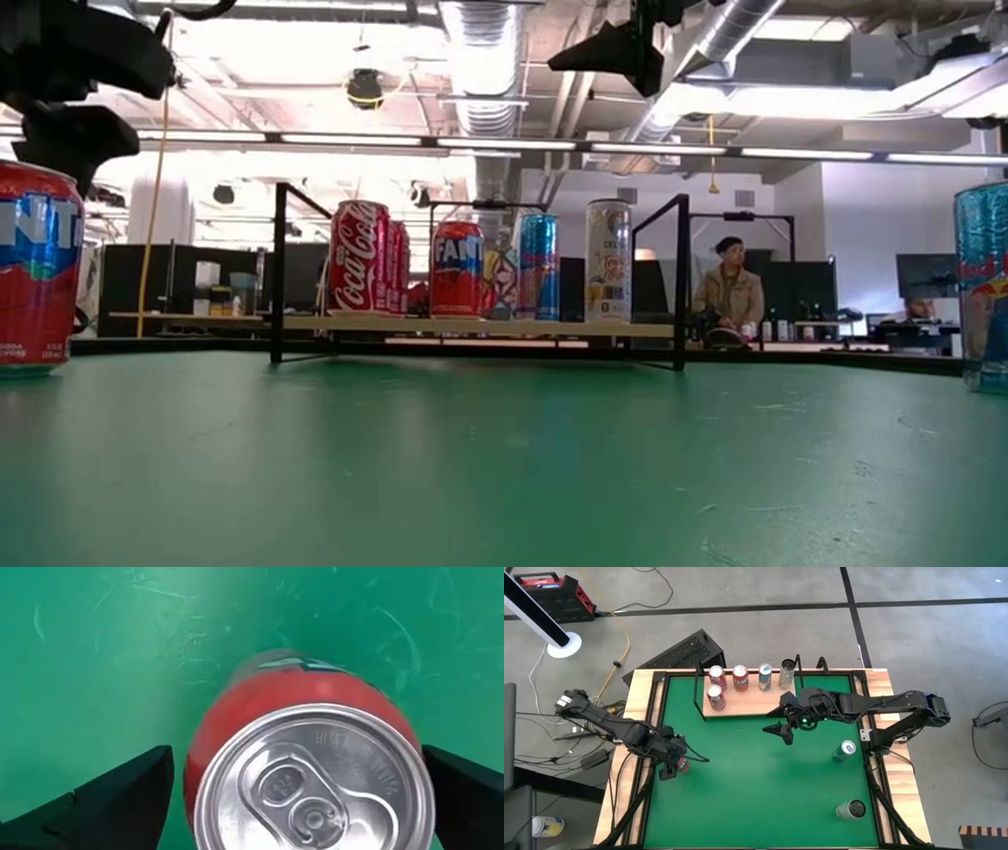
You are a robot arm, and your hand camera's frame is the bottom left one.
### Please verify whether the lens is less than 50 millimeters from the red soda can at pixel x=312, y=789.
No

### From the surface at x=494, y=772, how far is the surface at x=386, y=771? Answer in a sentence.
Between the surface at x=494, y=772 and the surface at x=386, y=771, the distance is 24 millimeters.

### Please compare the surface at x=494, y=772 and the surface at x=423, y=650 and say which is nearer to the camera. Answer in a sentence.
Of the surface at x=494, y=772 and the surface at x=423, y=650, nearest the camera position is the surface at x=494, y=772.

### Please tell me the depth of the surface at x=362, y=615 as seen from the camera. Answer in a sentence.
The estimated depth of the surface at x=362, y=615 from the camera is 205 millimeters.

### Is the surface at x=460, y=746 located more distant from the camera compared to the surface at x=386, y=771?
Yes

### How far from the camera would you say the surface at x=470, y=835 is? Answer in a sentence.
The distance between the lens and the surface at x=470, y=835 is 83 millimeters.

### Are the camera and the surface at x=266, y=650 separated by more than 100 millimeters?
Yes

